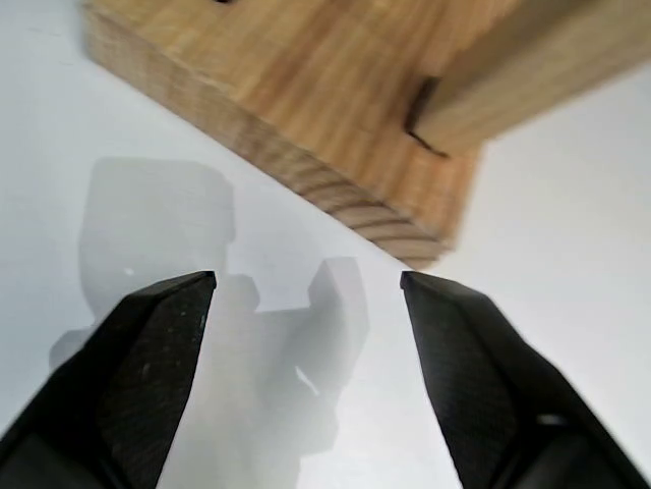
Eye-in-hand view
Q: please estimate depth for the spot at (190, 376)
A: Around 86 millimeters
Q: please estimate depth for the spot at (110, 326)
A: Around 62 millimeters
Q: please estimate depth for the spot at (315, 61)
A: Around 123 millimeters
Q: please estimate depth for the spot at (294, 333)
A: Around 122 millimeters
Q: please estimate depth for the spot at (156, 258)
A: Around 113 millimeters
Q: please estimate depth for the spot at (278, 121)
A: Around 111 millimeters
